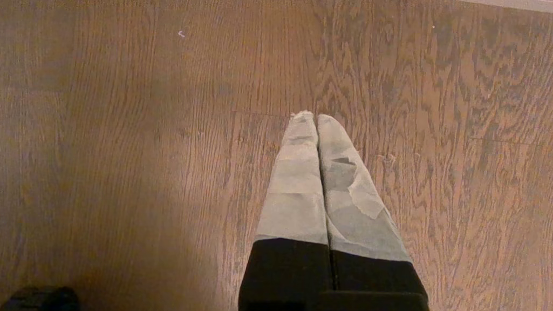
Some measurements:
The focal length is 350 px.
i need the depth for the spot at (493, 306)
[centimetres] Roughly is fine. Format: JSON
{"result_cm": 61}
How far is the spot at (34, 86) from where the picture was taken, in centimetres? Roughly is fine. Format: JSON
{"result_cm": 55}
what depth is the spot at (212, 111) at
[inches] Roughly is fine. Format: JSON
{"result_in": 22}
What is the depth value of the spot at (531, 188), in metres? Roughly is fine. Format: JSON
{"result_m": 0.59}
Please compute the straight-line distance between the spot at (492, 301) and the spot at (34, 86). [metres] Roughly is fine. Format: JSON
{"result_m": 0.85}
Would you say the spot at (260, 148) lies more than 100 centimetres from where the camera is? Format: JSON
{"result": false}
